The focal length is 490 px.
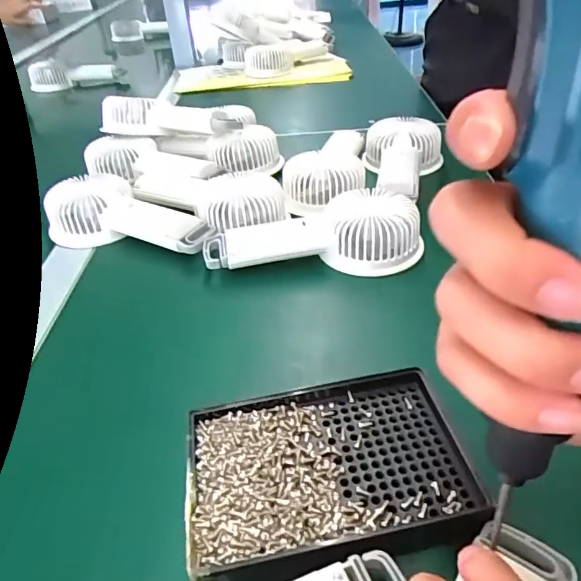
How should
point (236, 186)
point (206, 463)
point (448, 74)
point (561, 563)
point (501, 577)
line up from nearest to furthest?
point (501, 577) → point (561, 563) → point (206, 463) → point (236, 186) → point (448, 74)

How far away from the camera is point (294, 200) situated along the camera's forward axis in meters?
0.478

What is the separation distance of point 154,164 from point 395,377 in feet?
1.228

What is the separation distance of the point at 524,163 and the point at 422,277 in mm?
270

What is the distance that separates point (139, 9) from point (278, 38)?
144.7 cm

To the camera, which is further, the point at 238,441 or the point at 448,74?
the point at 448,74

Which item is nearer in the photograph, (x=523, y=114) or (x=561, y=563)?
(x=523, y=114)

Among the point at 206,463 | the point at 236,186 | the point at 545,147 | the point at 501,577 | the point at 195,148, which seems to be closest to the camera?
the point at 545,147

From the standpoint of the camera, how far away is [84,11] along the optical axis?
1.646m

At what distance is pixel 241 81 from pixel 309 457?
76.2 cm

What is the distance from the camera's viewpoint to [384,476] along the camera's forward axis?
244 millimetres

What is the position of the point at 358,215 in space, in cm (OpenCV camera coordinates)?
(5.6, -6.2, 40.1)

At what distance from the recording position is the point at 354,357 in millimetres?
326

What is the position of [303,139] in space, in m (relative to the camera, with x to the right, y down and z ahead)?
(0.017, -0.203, 0.655)

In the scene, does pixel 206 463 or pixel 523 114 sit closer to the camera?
pixel 523 114

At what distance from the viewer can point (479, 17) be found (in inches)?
24.94

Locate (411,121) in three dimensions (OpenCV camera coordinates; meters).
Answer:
(0.137, -0.191, 0.553)

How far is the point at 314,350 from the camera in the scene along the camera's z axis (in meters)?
0.339

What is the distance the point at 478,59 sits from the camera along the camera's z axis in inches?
26.29

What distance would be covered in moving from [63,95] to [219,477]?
0.926 meters

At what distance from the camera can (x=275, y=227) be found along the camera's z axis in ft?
1.354

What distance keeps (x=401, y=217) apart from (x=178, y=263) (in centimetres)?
19.4

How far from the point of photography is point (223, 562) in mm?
210
